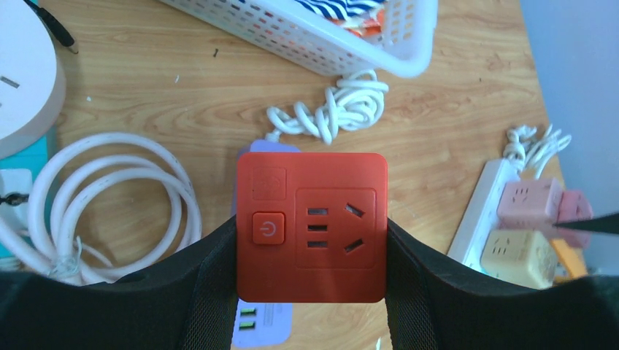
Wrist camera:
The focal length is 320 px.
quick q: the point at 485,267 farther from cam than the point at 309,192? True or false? true
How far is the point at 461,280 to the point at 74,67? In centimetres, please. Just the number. 27.3
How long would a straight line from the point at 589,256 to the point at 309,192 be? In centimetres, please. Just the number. 81.0
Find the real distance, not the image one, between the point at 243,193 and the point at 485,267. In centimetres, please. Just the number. 36.7
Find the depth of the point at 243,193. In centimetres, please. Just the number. 12.2
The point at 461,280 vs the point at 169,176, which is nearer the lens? point at 461,280
